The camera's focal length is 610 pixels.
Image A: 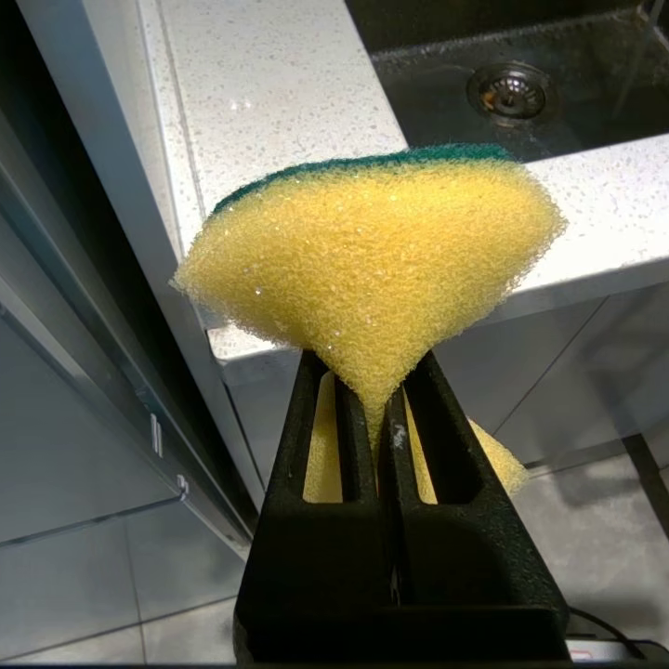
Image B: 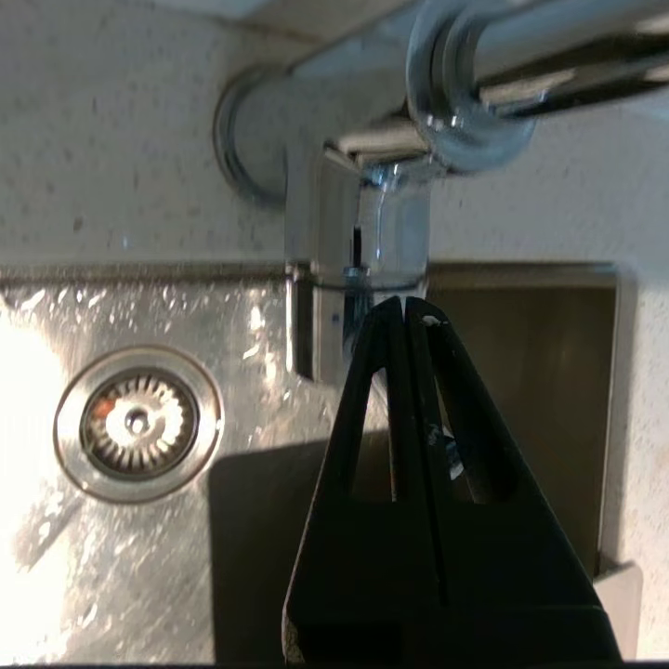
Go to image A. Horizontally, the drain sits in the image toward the right.
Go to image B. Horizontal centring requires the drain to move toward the right.
